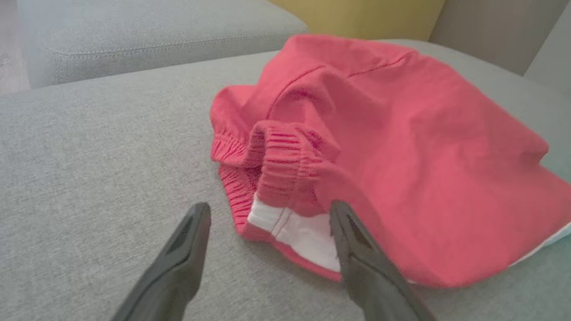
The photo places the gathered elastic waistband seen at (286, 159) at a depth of 4.9 inches.
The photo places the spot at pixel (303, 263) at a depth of 5.8 inches.
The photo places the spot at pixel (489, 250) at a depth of 6.8 inches.
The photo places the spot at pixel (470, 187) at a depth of 8.2 inches.
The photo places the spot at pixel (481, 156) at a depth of 9.0 inches.
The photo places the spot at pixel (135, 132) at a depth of 8.7 inches.
